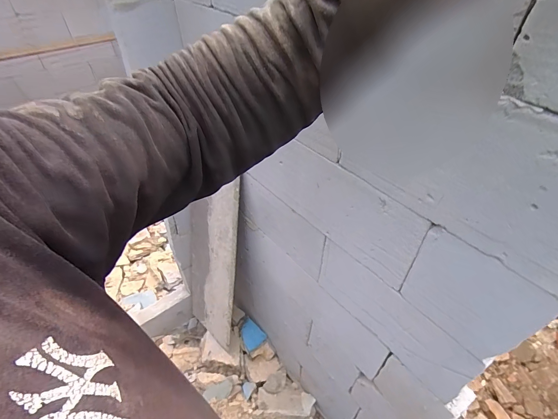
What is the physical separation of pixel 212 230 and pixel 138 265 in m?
0.909

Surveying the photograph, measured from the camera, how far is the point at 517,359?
4.842 ft

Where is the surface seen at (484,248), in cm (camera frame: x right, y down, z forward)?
(28.8, 5.5, 43.6)

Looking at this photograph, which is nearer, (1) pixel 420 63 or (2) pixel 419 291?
(1) pixel 420 63

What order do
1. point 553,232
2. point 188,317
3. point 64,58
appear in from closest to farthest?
point 553,232, point 188,317, point 64,58

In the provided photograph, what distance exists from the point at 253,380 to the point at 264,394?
73 mm

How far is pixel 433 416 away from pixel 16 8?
2864mm

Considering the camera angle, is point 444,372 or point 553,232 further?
point 444,372

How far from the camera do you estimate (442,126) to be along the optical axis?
0.411 metres

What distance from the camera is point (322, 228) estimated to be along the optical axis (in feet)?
2.422

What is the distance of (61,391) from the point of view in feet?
0.578

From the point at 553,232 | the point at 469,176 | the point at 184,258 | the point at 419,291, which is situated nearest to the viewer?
the point at 553,232

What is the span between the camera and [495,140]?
0.365m

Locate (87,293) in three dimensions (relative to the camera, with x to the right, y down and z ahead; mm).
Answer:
(-140, 62, 228)

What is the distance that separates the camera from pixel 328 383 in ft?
3.734

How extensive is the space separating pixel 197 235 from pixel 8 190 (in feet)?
3.714

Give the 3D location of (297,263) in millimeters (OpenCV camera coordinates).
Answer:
(57, 163, 942)

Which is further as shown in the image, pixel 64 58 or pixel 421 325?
pixel 64 58

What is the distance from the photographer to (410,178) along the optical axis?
1.591ft

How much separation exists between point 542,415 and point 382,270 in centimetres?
136.6

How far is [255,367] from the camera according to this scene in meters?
1.434

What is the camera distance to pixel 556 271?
0.373 meters

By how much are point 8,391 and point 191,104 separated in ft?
0.745
